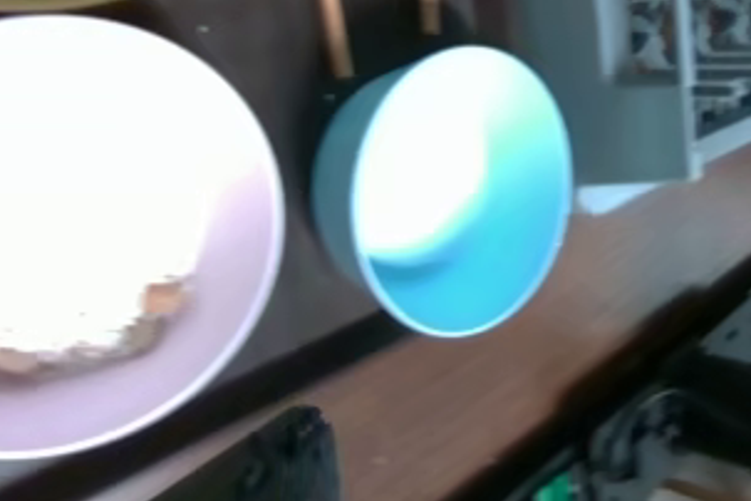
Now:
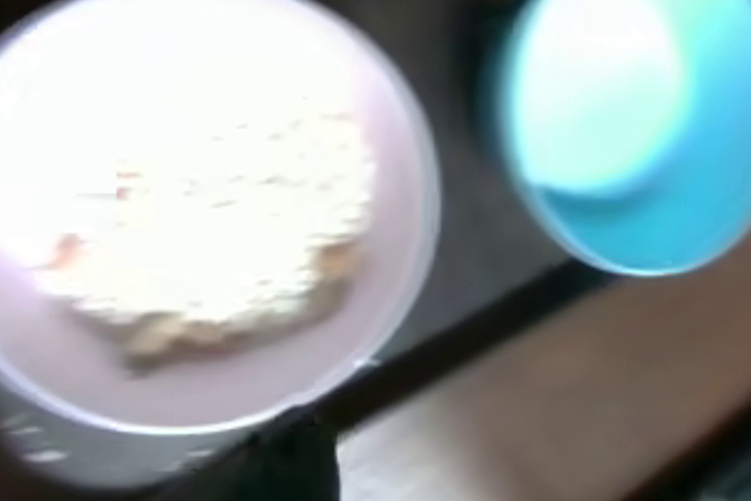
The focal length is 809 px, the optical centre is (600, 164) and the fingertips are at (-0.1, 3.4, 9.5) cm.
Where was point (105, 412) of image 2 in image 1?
out of view
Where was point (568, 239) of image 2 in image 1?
[381, 296]
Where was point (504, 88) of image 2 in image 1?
[344, 155]
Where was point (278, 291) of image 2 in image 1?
[96, 324]
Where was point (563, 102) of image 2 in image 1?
[387, 176]
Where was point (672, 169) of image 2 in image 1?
[472, 245]
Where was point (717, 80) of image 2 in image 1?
[517, 175]
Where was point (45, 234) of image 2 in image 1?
out of view
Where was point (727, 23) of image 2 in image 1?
[531, 129]
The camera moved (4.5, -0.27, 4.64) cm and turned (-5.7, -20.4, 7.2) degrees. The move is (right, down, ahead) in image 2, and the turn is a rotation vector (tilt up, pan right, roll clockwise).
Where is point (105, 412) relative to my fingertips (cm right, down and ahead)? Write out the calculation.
Match in image 1: out of view, so can't triangulate
Depth ≈ 20.1 cm
Right of the camera ≈ -12.5 cm
Down from the camera ≈ 6.2 cm
From the fingertips = (right, down, depth) - fingertips = (-12.5, 6.2, 20.1) - (-0.1, 3.4, 9.5) = (-12.4, 2.8, 10.6) cm
Would closing now pinch that exact spot? no
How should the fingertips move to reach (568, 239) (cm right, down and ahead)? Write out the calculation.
Match in image 1: (381, 296)
Lens distortion: small
Without the rotation = (381, 296) rotated by (5.7, 20.4, -7.2) degrees = (687, 219)
Disparity in x = 687 - 568 = 119 px
Pixels from centre = 687 - 600 = 87 px
Depth = (focal length * move right - pixels from centre * move ahead) / disparity = (809 * 4.5 - 87 * 4.64) / 119 = (3640.5 - 403.68) / 119 = 3236.82 / 119 = 27.2 cm
Right of the camera = (x - centre x) * depth / focal length = (568 - 600) * 27.2 / 809 = -1.1 cm
Down from the camera = (y - centre y) * depth / focal length = (239 - 164) * 27.2 / 809 = 2.5 cm
From the fingertips = (right, down, depth) - fingertips = (-1.1, 2.5, 27.2) - (-0.1, 3.4, 9.5) = (-1.0, -0.9, 17.7) cm
Would closing now pinch that exact spot? no
